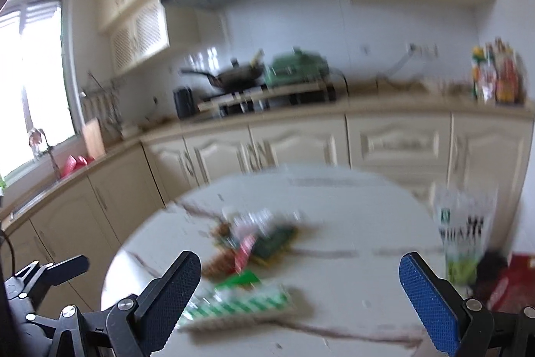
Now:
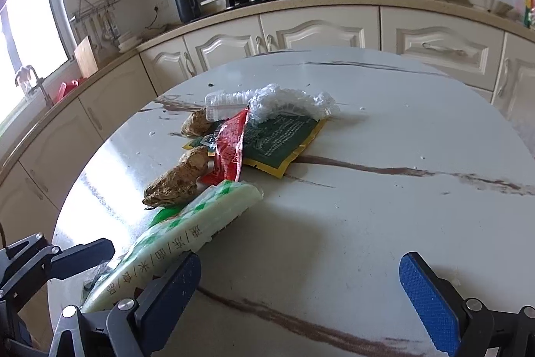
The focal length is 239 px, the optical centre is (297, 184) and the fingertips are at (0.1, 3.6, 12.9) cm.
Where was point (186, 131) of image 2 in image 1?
[213, 233]
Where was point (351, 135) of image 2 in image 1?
[317, 236]
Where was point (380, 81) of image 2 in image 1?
[337, 195]
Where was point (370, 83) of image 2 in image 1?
[330, 198]
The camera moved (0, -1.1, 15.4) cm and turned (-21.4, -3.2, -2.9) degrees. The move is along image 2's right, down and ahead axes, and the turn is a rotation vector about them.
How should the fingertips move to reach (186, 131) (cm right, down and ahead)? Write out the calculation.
In image 1: (213, 233)
Lens distortion: too large to triangulate
Depth by eye ≈ 22.7 cm
Right of the camera ≈ -11.7 cm
Down from the camera ≈ -5.6 cm
Offset = (right, down, depth) − fingertips = (-11.7, -5.6, 22.7) − (0.1, 3.6, 12.9) = (-11.8, -9.2, 9.8) cm
Between the fingers? no
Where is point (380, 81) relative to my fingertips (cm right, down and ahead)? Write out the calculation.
In image 1: (337, 195)
Lens distortion: too large to triangulate
Depth by eye ≈ 26.5 cm
Right of the camera ≈ 10.3 cm
Down from the camera ≈ -12.9 cm
Offset = (right, down, depth) − fingertips = (10.3, -12.9, 26.5) − (0.1, 3.6, 12.9) = (10.2, -16.5, 13.6) cm
Between the fingers? no
